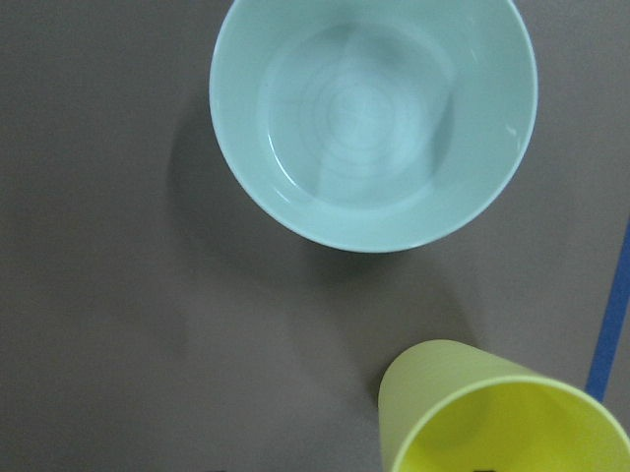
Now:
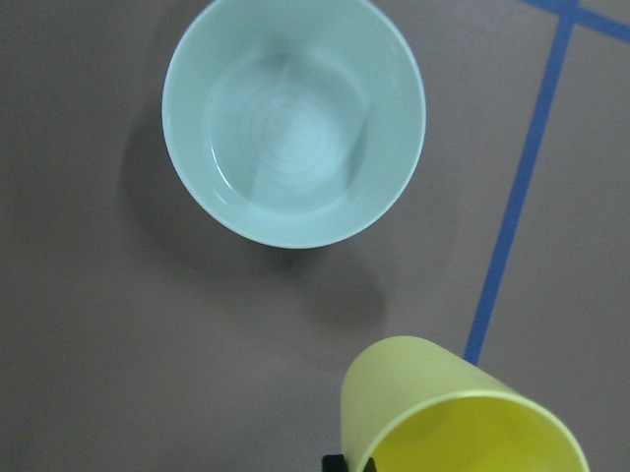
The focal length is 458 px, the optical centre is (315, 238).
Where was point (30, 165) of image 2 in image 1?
[21, 102]
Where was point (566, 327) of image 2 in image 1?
out of view
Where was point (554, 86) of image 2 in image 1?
out of view
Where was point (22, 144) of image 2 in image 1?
[11, 75]
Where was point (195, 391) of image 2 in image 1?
[241, 393]
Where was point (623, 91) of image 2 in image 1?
out of view
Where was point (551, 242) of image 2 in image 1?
out of view
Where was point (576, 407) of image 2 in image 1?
out of view
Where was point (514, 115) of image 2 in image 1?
out of view
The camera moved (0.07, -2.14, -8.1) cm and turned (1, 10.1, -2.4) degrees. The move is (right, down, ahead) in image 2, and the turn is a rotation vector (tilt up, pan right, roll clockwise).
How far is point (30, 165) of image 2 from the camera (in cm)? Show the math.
In image 1: (21, 102)
Lens distortion: small
Corrected for the turn = (21, 102) rotated by (-1, -10.1, 2.4) degrees = (-100, 76)
Parallax in x = -100 - 30 = -130 px
Pixels from centre = -100 - 315 = -415 px
Depth = (focal length * move right - pixels from centre * move ahead) / parallax = (458 * 0.07 - (-415) * (-8.1)) / (-130) = (32.06 - 3361.5) / (-130) = -3329.44 / (-130) = 25.6 cm
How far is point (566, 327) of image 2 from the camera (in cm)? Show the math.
In image 1: out of view, so can't triangulate
Estimated depth ≈ 30.6 cm
